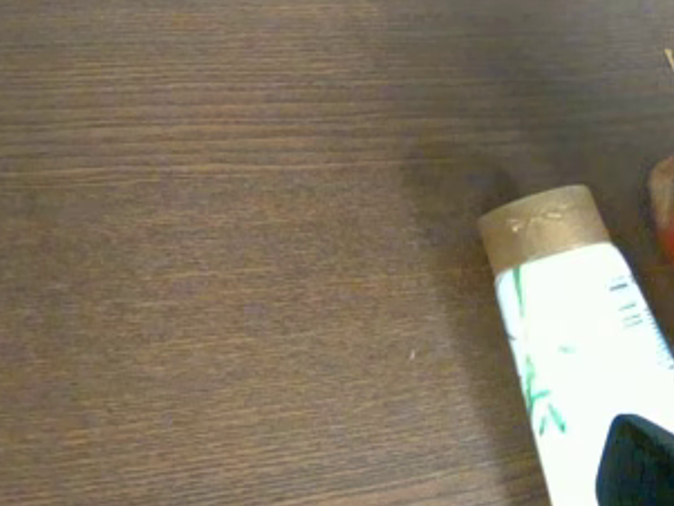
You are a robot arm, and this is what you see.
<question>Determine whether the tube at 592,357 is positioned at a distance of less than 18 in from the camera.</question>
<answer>yep</answer>
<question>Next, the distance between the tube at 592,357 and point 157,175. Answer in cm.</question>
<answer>19.4 cm</answer>
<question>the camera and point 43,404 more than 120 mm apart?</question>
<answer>yep</answer>
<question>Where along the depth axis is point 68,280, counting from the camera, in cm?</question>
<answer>30.0 cm</answer>
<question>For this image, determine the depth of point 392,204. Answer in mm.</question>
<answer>342 mm</answer>
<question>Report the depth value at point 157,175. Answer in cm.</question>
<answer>32.2 cm</answer>
